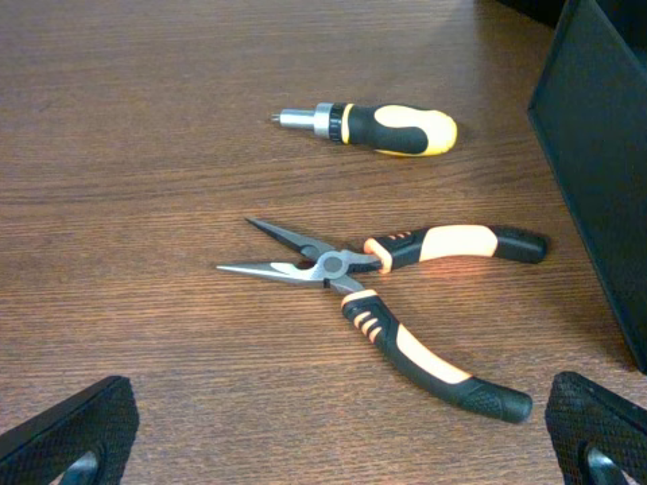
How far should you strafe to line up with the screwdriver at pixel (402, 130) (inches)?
It comes to 1.3 in to the right.

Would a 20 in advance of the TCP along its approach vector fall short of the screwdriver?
No

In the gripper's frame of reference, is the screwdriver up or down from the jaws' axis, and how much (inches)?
Just 0.8 in up.

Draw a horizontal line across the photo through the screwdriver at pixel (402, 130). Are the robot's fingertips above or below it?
The robot's fingertips appear below the screwdriver at pixel (402, 130) in the photo.

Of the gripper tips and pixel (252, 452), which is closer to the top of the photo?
The gripper tips are nearer the top of the photo than pixel (252, 452).

